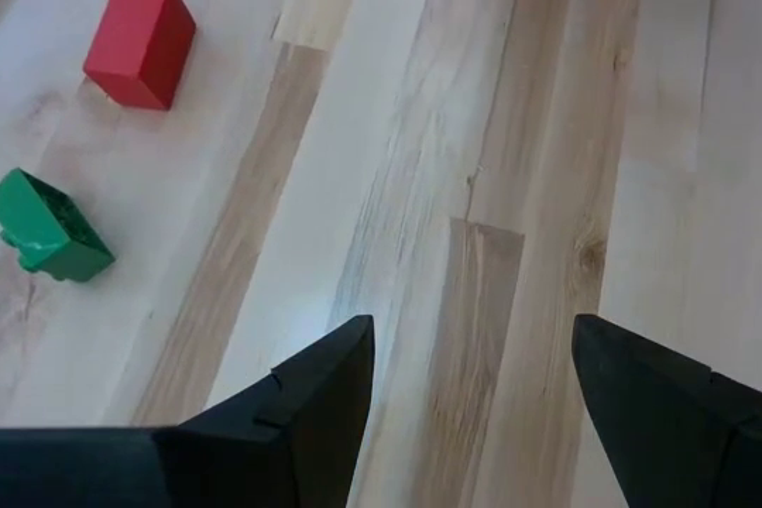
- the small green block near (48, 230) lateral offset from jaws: left 18.1 centimeters
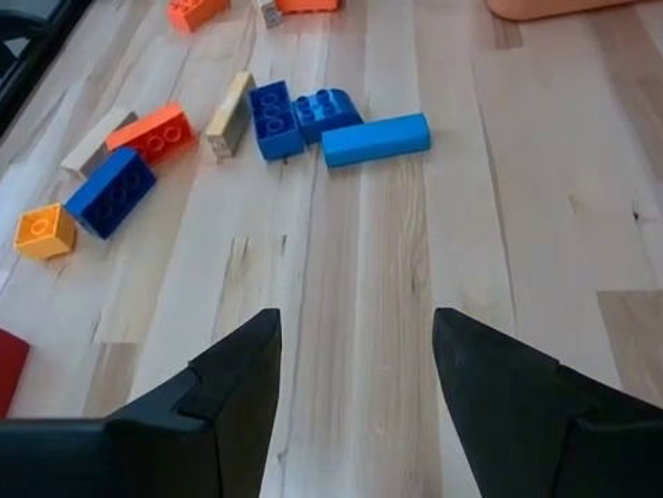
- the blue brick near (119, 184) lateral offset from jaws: left 15.6 centimeters
